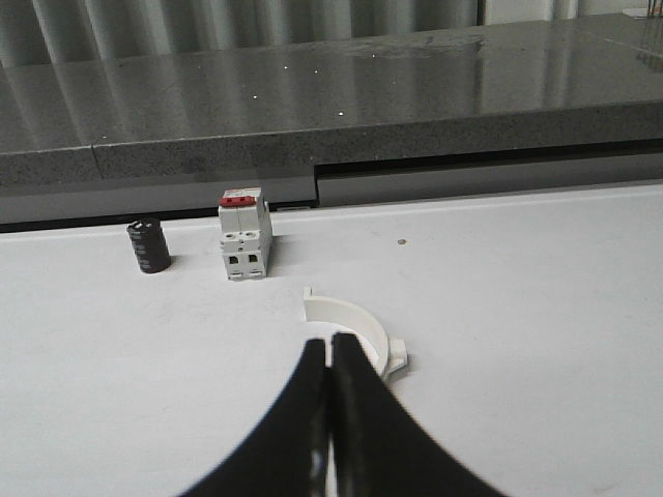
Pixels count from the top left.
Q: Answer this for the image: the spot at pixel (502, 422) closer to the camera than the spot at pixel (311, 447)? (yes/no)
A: no
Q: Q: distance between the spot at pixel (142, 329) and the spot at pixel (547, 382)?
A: 307 mm
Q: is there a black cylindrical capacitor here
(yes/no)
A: yes
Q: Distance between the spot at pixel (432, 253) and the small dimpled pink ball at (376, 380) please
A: I can't answer that: there isn't a small dimpled pink ball in the photo.
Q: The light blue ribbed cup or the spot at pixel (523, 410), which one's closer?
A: I can't see the light blue ribbed cup here.
